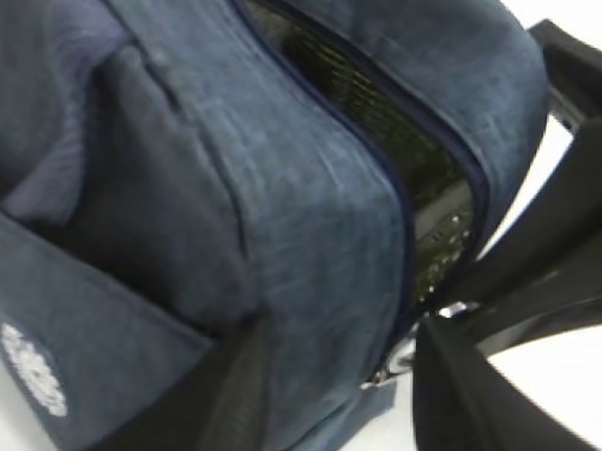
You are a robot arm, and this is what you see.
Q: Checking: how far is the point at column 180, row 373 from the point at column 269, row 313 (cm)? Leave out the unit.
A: 3.3
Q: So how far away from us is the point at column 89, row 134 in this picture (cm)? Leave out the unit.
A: 12.9
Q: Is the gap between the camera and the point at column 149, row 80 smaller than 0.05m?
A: No.
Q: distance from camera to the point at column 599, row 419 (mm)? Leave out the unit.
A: 290
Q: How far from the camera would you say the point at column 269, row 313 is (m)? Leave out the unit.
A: 0.122
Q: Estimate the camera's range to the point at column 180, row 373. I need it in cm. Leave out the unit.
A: 14.1
